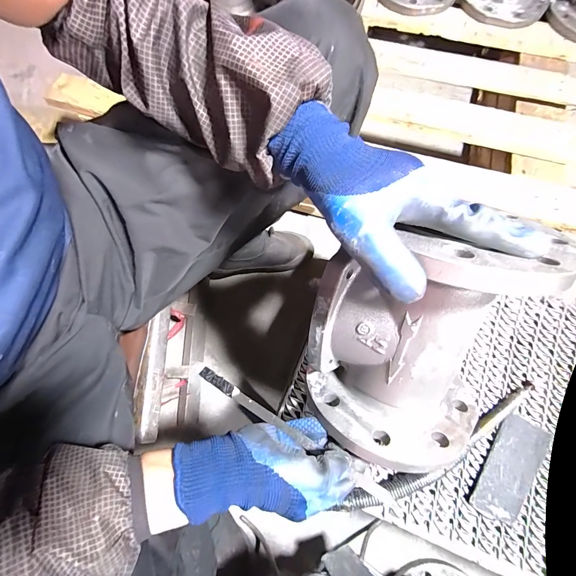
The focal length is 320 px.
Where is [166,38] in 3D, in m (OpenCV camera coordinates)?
(-0.085, -0.174, 0.221)

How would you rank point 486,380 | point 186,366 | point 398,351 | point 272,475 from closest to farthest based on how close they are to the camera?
point 272,475
point 398,351
point 486,380
point 186,366

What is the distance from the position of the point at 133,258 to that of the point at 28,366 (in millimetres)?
134

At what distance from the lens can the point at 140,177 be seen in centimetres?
30.1

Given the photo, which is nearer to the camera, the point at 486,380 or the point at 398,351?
the point at 398,351

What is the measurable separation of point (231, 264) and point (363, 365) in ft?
1.264

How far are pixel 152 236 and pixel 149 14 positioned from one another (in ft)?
0.590

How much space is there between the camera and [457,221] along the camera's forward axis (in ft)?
0.683

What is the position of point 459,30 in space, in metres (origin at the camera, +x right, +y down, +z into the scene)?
(0.384, -0.577, 0.710)

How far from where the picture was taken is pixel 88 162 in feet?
0.979

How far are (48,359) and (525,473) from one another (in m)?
0.567

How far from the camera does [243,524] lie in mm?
573

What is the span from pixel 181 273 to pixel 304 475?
249mm

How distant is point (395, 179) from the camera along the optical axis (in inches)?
8.03

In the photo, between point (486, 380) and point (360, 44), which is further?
point (486, 380)

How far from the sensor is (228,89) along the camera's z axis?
0.216 metres

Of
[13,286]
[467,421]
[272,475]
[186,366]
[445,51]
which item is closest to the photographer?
[13,286]

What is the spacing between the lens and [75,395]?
1.000 ft

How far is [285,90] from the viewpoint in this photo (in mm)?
199

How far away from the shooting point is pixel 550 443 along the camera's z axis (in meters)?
0.426

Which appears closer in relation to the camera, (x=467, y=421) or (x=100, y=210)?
(x=100, y=210)

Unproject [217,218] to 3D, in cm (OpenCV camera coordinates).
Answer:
(-7.5, -7.4, 33.7)

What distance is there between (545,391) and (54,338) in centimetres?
60.9
